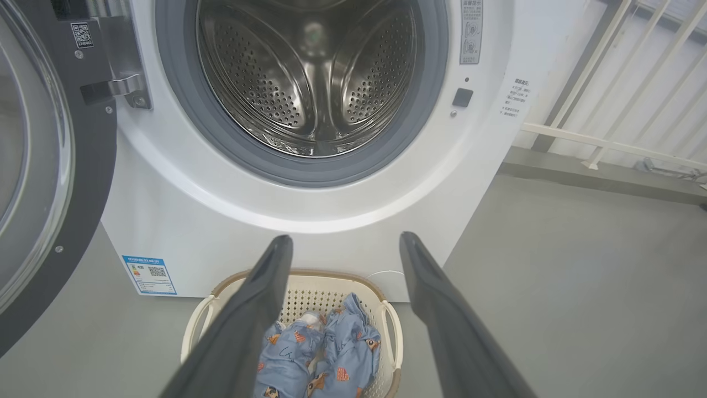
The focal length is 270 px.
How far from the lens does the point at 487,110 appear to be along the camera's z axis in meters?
0.362

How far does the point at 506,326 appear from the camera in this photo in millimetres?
625

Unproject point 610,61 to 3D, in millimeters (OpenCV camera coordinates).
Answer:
(1082, -558, 1090)

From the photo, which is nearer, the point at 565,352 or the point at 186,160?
the point at 186,160

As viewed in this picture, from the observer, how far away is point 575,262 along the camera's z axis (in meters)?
0.870

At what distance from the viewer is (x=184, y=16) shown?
0.272 meters

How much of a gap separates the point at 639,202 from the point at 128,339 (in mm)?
2073

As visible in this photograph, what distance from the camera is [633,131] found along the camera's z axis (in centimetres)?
125.3

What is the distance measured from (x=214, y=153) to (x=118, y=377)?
1.271 feet

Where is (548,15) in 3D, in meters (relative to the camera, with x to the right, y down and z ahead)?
(0.222, -0.203, 0.297)

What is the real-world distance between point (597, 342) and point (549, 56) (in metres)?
0.700

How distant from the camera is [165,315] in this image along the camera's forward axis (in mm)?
498

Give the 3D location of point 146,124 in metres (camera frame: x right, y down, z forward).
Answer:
(-0.255, -0.087, 0.330)

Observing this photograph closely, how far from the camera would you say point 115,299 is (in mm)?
502

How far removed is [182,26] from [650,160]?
2084 millimetres

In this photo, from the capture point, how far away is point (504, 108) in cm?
36.1

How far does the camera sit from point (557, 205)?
117.8 cm

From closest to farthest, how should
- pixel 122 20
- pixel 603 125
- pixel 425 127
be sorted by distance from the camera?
pixel 122 20 → pixel 425 127 → pixel 603 125

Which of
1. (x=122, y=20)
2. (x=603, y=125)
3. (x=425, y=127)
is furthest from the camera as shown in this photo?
(x=603, y=125)

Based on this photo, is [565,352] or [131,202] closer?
[131,202]

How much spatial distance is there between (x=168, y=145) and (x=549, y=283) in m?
0.960

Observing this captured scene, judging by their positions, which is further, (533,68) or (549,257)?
(549,257)

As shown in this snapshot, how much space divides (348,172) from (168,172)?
24.6 centimetres
